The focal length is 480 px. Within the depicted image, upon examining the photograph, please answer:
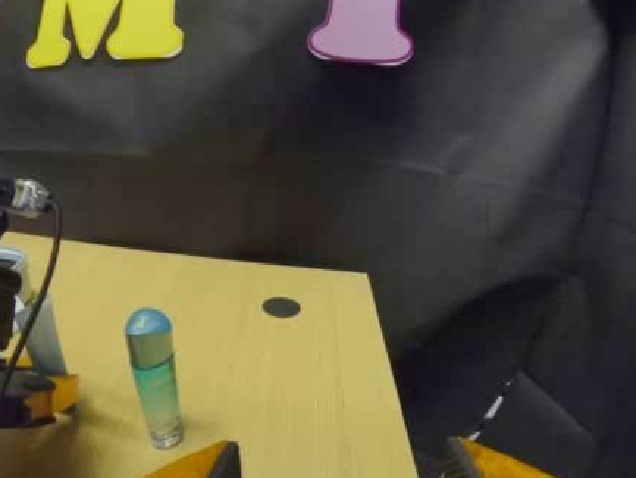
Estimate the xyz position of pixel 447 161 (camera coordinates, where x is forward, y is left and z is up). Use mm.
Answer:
(757, -209, 147)

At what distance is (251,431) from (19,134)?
714 mm

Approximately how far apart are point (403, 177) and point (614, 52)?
46.5cm

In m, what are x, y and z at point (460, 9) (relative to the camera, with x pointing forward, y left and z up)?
(0.663, -0.219, 0.418)

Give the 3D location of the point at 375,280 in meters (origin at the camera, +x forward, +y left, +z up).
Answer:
(0.842, -0.102, -0.080)

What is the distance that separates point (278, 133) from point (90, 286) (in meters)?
0.399

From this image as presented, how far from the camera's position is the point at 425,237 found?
808mm

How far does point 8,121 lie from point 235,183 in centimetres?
45.9

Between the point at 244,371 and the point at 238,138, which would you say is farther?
the point at 238,138

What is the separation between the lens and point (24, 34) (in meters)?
0.663

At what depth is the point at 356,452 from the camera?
433mm

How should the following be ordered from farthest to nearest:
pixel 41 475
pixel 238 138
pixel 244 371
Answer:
pixel 238 138, pixel 244 371, pixel 41 475

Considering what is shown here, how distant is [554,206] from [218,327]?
60.6 cm

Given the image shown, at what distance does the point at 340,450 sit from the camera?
1.420ft

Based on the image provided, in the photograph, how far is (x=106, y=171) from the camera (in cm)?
77.9

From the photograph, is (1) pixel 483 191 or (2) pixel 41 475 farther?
(1) pixel 483 191

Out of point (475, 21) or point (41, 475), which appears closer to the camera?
point (41, 475)

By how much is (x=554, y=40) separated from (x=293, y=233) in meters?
0.585

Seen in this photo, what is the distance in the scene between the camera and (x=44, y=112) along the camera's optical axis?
73.3 cm

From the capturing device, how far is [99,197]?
79.8 cm

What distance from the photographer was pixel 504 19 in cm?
66.7

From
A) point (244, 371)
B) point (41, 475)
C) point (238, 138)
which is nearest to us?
point (41, 475)

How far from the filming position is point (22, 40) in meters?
0.665
